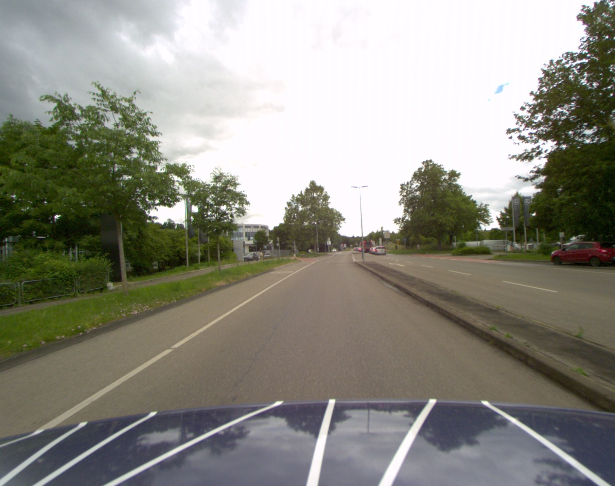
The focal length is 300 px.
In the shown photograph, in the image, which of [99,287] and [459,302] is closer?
[459,302]

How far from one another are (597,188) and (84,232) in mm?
34988

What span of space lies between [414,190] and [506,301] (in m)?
49.3

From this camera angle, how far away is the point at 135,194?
9445 millimetres

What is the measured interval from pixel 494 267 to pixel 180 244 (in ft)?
101

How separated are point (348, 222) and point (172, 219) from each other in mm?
63431

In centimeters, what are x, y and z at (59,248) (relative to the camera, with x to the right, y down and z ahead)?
(-1374, 34, 1802)

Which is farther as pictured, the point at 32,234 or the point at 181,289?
the point at 32,234

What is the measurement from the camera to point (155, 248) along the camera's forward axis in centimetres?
2550

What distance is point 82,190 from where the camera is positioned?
9633 millimetres

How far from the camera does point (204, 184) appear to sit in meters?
18.6

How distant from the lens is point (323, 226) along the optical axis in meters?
65.3

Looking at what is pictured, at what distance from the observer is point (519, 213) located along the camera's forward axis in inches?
1592

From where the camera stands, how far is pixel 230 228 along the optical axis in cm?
1812

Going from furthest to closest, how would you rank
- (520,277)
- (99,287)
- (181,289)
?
1. (99,287)
2. (520,277)
3. (181,289)

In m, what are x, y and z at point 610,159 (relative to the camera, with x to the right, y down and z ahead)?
(15.85, -4.36, 14.26)

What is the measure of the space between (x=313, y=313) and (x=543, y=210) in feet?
120

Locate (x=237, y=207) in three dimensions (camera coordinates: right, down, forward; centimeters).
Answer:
(-397, -205, 1797)

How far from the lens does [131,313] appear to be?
26.7 ft

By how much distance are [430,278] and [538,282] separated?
4.81 meters

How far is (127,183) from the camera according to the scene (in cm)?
1074

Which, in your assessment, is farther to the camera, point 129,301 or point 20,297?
point 20,297

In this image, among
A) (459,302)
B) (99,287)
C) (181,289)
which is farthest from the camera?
(99,287)
